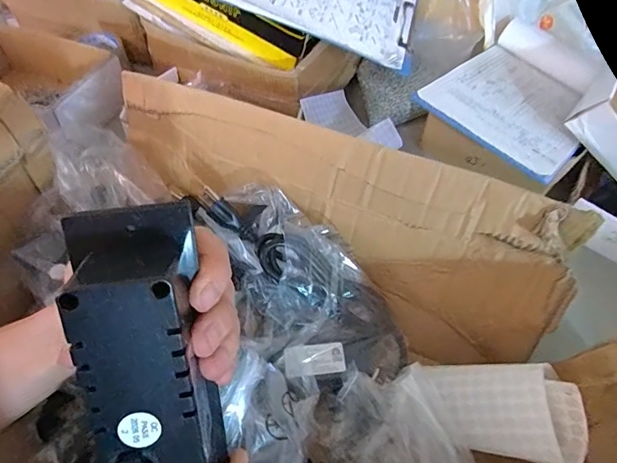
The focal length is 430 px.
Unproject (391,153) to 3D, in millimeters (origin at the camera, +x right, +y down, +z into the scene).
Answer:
(88, -83, 453)

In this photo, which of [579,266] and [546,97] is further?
[546,97]

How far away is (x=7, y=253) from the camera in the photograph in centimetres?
47.0

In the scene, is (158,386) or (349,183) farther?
(349,183)

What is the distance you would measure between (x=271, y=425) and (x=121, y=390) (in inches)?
7.23

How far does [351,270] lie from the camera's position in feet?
1.583

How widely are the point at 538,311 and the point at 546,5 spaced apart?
0.604 metres

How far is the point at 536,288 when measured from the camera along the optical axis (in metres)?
0.432

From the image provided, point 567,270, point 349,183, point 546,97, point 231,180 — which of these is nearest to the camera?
point 567,270

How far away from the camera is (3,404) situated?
0.913 ft

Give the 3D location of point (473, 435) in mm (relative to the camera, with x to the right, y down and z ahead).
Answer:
(147, 181, 382)

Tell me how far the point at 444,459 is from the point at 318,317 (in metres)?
0.170

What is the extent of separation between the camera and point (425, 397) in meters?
0.371

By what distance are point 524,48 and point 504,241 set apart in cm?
45.2

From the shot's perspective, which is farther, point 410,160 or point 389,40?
point 389,40

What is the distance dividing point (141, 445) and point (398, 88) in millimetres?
690

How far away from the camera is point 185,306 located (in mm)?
196

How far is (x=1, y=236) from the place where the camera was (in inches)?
18.33

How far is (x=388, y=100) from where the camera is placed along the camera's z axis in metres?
0.745

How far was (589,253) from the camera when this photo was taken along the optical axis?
1.985ft

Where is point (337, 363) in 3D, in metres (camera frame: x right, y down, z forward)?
(0.029, 0.134, 0.434)

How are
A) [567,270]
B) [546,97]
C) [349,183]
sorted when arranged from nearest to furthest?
[567,270]
[349,183]
[546,97]

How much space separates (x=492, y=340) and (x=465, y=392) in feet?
0.330
